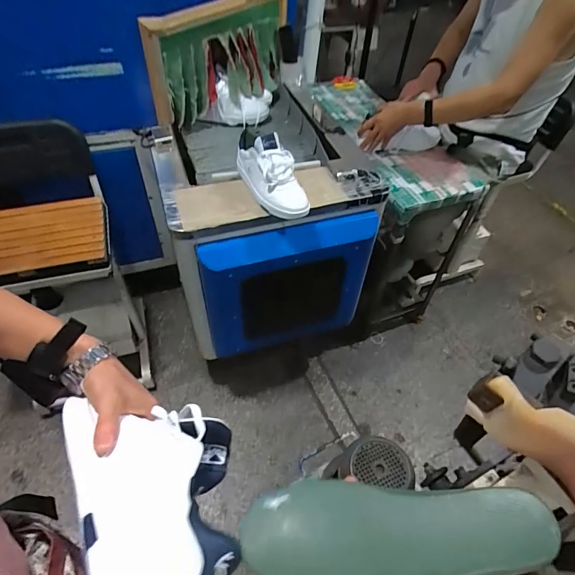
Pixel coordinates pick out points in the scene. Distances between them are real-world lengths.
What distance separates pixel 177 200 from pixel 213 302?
28.5 cm

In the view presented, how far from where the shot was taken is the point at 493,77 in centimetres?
117.8

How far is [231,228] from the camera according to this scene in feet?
3.17

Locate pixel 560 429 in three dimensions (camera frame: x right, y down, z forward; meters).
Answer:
(0.257, 0.134, 0.373)

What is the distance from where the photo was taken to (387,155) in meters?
1.30

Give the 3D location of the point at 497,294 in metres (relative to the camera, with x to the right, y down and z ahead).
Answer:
(0.970, 0.031, 1.828)

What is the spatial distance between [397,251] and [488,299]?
0.64 m

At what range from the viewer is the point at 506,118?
3.713ft

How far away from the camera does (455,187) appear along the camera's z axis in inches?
45.95

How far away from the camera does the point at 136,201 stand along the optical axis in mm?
1388

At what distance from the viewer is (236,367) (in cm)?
151.6

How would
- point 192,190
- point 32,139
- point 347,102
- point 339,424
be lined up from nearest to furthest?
point 192,190, point 32,139, point 339,424, point 347,102

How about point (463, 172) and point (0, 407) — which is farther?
point (0, 407)

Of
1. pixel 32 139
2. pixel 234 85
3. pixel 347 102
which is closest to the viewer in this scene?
pixel 32 139

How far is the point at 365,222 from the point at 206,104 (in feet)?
2.01

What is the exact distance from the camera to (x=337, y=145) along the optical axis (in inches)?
48.52

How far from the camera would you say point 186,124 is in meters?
1.28

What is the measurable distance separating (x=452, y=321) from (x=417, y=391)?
46.0 cm

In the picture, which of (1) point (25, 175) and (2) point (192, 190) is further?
(1) point (25, 175)

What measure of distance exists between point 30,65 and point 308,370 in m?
1.28

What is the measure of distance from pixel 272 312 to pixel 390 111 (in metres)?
0.68

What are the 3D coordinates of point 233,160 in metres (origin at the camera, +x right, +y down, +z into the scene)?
(-0.166, -0.393, 1.231)

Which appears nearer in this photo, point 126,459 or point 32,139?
point 126,459
